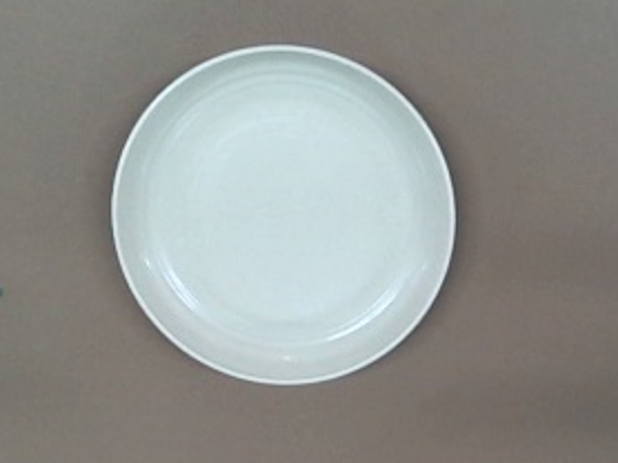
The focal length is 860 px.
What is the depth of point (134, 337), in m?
0.548
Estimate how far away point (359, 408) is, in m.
0.565
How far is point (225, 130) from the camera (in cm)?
49.7
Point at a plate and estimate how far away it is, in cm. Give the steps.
Location: (281, 205)
Opposite edges: (112, 215), (454, 215)
Apparent size = 454 - 112 = 342 px
Real size ≈ 19.8 cm
Distance = focal length * real size / apparent size = 860 * 19.8 / 342 = 49.8 cm
